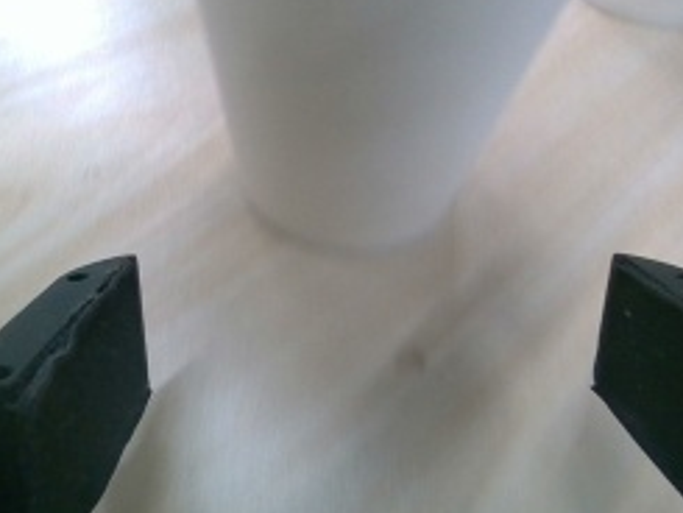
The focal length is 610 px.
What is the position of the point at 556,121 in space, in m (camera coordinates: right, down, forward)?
(0.062, -0.039, 0.177)

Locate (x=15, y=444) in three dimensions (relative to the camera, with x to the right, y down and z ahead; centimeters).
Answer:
(-3.4, 2.0, 6.1)

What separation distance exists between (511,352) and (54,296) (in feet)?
0.306

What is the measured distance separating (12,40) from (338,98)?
0.411ft

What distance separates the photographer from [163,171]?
0.496 ft

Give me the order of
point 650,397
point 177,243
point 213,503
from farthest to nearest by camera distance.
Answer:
point 177,243 → point 213,503 → point 650,397

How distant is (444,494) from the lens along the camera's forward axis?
114mm

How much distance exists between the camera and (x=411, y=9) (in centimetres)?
8.6

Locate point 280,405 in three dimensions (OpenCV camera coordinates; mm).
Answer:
(-13, 30, 122)

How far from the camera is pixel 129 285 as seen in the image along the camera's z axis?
0.293 feet

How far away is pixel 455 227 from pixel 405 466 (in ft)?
0.201

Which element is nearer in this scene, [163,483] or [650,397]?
[650,397]

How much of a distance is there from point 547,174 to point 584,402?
0.065 metres

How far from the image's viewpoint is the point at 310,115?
0.349ft

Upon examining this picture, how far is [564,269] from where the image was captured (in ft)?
0.482

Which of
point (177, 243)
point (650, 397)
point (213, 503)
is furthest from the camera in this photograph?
point (177, 243)

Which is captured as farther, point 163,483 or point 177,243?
point 177,243

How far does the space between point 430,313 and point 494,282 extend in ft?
0.060

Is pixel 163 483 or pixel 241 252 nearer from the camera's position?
pixel 163 483

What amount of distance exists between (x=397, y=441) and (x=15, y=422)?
7.6 centimetres

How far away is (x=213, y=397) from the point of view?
122 millimetres

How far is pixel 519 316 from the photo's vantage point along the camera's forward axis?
0.138 meters

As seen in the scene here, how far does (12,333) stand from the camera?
71 millimetres
